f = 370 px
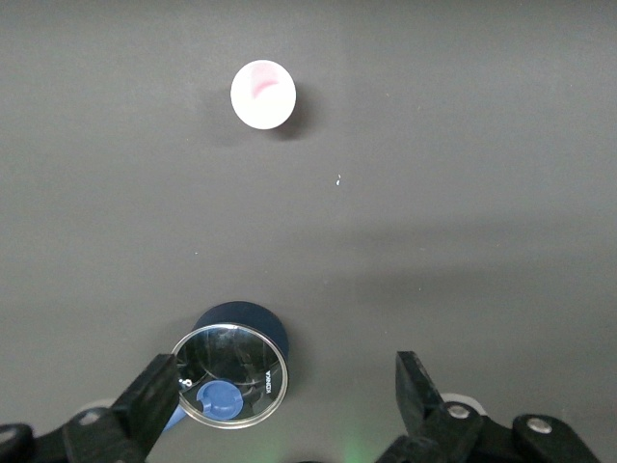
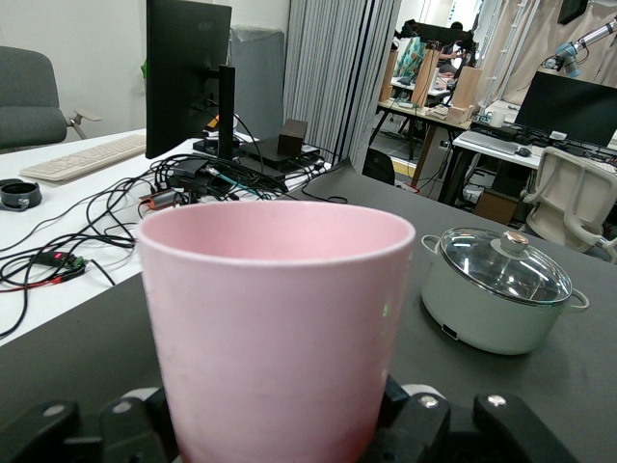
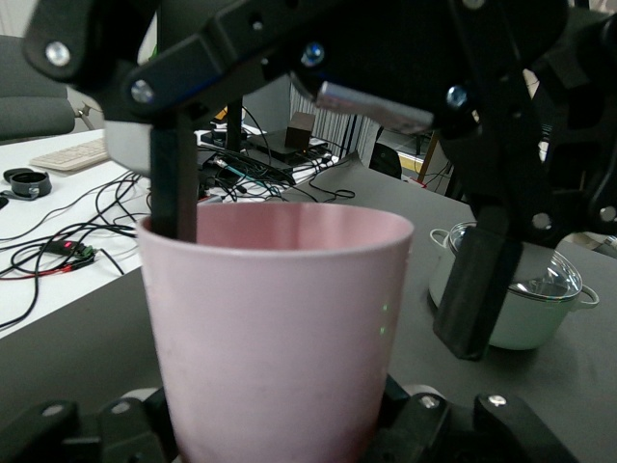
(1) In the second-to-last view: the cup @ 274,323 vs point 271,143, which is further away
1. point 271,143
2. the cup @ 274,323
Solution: 1. point 271,143
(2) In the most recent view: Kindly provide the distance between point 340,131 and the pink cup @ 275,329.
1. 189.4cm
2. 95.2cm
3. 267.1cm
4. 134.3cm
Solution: 4. 134.3cm
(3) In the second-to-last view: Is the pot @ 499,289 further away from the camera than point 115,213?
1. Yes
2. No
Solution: 2. No
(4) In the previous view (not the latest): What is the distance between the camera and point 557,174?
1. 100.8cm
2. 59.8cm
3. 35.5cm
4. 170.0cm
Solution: 4. 170.0cm
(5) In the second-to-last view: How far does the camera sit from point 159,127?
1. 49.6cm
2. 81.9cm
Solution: 2. 81.9cm
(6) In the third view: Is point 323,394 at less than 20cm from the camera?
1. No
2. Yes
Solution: 2. Yes
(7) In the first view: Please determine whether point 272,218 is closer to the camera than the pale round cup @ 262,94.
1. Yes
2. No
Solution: 2. No
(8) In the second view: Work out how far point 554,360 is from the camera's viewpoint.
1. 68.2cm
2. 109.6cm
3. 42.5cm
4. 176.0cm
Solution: 1. 68.2cm
